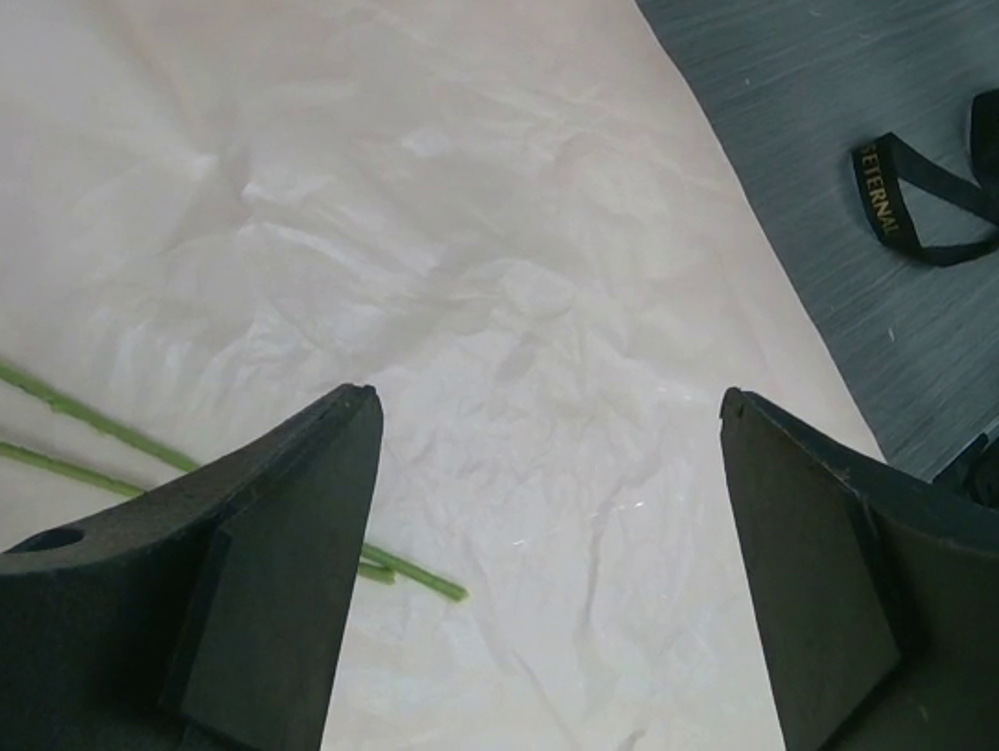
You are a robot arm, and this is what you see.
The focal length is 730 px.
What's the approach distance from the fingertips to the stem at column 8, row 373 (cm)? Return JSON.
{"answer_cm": 7.5}

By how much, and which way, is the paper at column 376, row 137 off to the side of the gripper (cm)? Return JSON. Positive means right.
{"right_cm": -8.7}

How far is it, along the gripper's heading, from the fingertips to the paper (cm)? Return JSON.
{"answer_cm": 21.0}

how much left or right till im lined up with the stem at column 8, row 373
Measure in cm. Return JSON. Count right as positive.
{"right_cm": -20.6}

